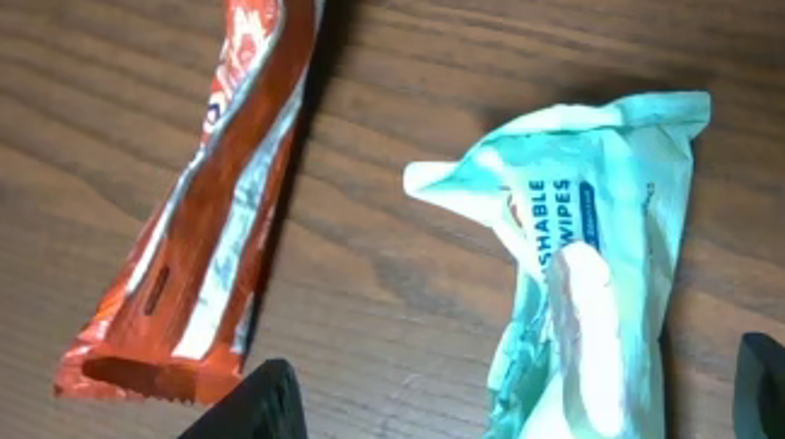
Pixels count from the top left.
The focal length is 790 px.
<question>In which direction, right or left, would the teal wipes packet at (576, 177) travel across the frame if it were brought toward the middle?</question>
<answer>Left.</answer>
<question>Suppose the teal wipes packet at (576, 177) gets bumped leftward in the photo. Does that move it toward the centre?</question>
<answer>Yes.</answer>
